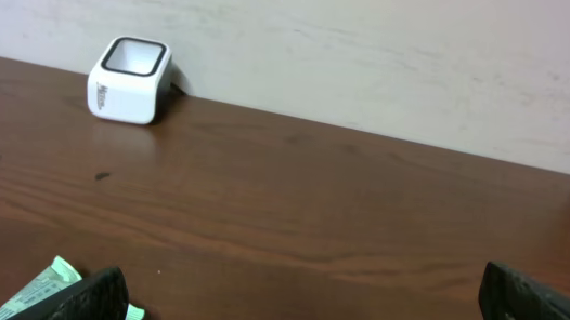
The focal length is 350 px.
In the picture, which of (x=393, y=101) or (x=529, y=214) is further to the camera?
(x=393, y=101)

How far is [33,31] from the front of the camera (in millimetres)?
589

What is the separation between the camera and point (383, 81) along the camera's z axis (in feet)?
1.900

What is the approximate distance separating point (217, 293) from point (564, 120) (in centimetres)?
64.2

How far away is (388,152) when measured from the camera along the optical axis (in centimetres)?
56.9

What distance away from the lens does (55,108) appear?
19.42 inches

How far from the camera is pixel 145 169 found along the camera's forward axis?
1.345 feet

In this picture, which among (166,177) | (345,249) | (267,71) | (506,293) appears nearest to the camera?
(506,293)

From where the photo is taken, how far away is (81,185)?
36.5cm

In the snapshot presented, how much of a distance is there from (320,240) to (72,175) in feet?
0.884

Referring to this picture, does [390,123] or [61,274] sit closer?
[61,274]

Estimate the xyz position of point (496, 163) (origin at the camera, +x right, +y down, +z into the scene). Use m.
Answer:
(0.380, 0.007, 0.614)

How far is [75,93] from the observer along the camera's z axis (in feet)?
1.784

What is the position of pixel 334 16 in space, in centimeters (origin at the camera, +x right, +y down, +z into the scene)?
(7.6, -21.9, 53.8)

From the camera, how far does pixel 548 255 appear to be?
0.407 meters

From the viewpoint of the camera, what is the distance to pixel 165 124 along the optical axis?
1.670 feet

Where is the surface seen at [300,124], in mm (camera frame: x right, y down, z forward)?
(27, -59, 596)

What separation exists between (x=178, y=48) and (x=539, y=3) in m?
0.557

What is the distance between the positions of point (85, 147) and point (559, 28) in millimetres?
689

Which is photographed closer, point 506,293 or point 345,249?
point 506,293

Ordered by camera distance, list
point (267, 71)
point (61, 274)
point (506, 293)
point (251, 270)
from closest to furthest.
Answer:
point (506, 293) < point (61, 274) < point (251, 270) < point (267, 71)

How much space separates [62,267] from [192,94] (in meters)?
0.413

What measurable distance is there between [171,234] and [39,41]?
1.576 ft
